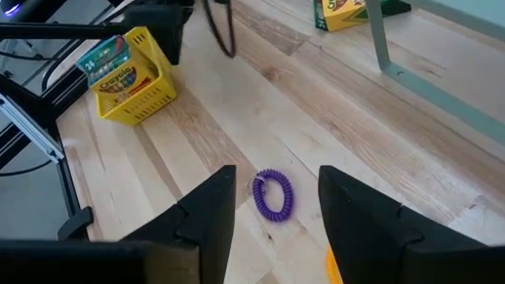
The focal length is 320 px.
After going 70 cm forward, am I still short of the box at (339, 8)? No.
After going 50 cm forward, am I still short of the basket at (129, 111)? No.
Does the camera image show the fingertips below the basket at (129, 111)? Yes.
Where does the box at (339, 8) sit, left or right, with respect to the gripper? right
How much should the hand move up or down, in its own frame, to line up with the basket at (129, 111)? 9.1 cm down.
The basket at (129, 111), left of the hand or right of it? left
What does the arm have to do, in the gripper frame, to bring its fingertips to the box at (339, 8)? 10.3 cm right, 5.2 cm up and 32.4 cm forward.
